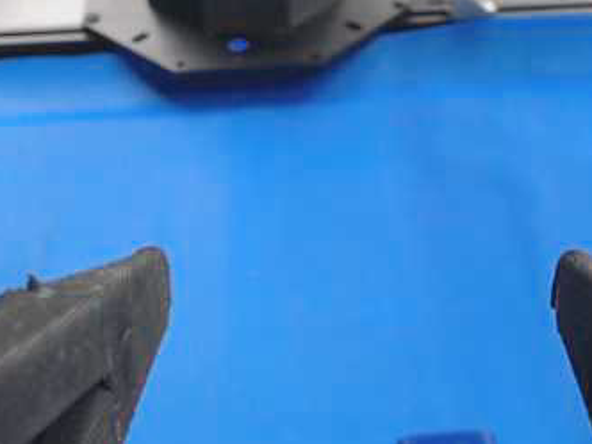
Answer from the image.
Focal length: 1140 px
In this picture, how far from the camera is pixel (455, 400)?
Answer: 50.9 centimetres
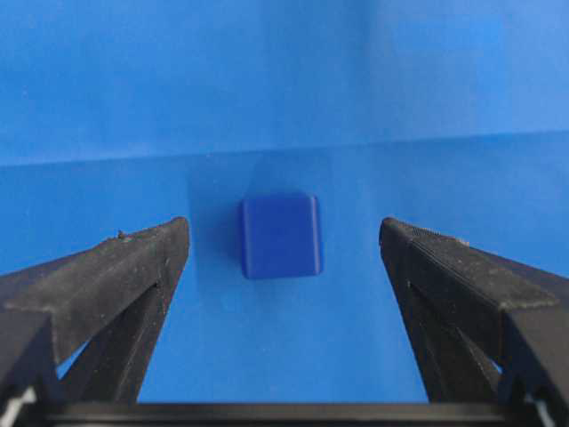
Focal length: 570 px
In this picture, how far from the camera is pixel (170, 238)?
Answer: 14.8 centimetres
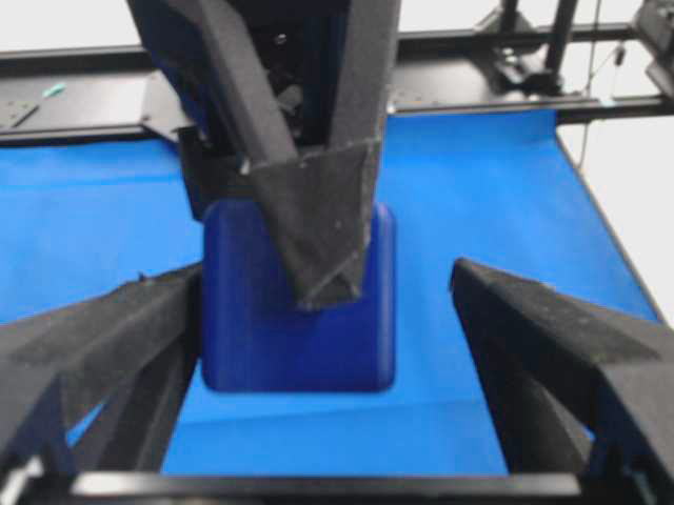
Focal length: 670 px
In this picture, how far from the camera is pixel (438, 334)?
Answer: 50.7 centimetres
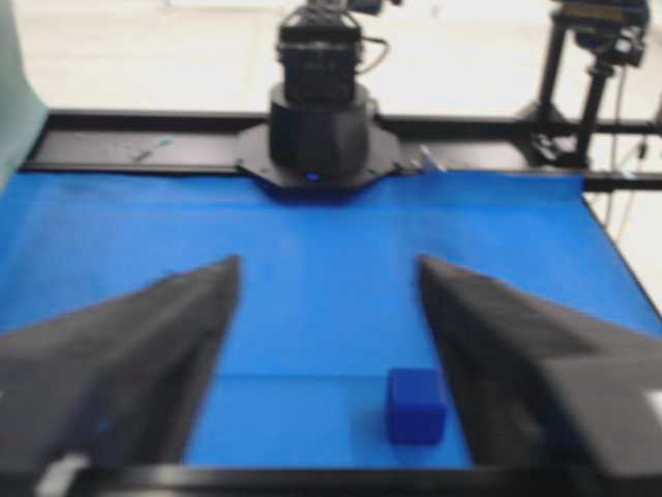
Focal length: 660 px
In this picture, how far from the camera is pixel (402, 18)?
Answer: 339.9 centimetres
